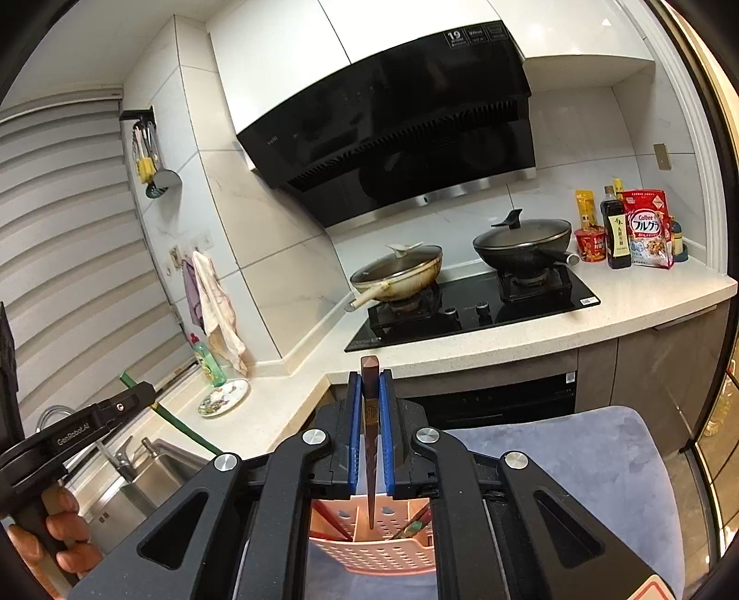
### Report the depth value at the spot at pixel <428, 366>. Tell me briefly.
Around 67.8 cm.

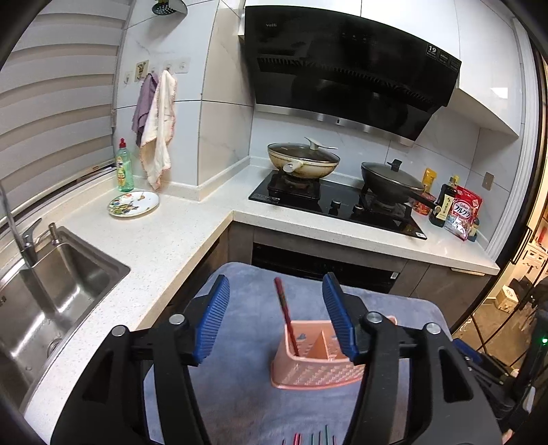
### Report the depth value at the spot at pixel <203, 68>. Tell me briefly.
Around 50.9 cm.

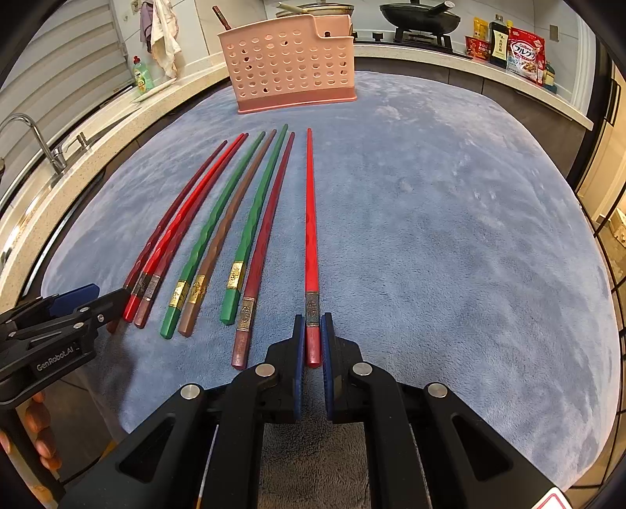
### Report the depth value at the spot at pixel <161, 181>. Tell me briefly.
Around 23.0 cm.

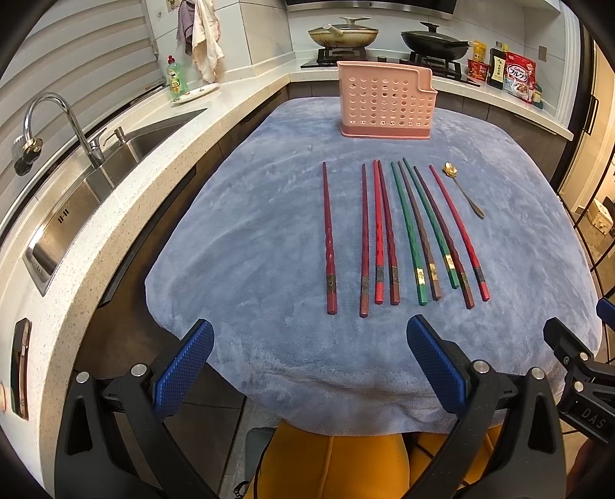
### Report the depth value at the spot at pixel <388, 109>. Tell me briefly.
Around 35.6 cm.

